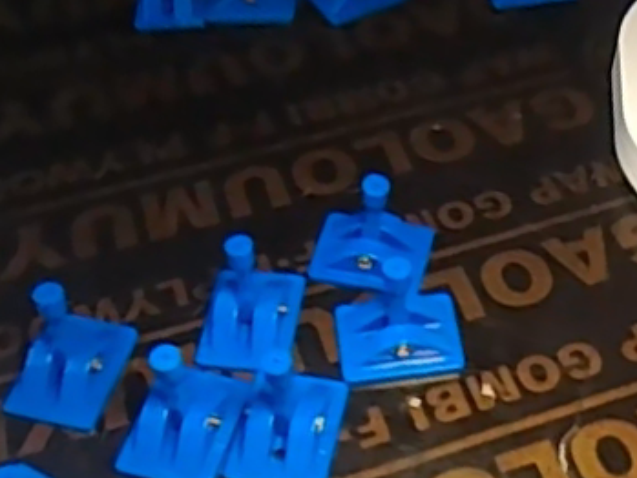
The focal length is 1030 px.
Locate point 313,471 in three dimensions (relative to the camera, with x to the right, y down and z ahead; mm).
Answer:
(-2, 78, 347)

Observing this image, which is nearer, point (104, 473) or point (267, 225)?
point (104, 473)

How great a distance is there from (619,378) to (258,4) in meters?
0.262

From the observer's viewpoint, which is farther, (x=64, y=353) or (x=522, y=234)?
(x=522, y=234)

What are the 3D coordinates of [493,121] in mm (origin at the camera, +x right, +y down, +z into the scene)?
(79, -53, 458)

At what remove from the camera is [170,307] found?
0.404 meters

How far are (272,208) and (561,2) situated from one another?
0.627ft

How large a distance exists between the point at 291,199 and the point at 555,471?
0.160m

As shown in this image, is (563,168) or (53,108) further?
(53,108)

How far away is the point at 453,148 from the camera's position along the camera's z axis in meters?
0.450

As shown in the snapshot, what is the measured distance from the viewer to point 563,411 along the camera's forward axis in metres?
0.357

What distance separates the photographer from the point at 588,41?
485 mm

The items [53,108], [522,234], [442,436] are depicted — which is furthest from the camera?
[53,108]

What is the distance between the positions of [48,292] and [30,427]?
0.053 meters

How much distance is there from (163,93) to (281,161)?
0.078m

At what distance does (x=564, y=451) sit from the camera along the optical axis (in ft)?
1.139

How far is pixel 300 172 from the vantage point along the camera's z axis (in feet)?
1.457

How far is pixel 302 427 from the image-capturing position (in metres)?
0.347

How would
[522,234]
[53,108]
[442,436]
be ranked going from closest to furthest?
[442,436] < [522,234] < [53,108]

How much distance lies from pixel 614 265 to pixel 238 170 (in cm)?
16.3

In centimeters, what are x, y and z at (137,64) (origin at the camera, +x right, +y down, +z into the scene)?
(-8.7, -8.4, 50.2)

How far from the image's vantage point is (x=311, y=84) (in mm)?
485

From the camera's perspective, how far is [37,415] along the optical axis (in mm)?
370
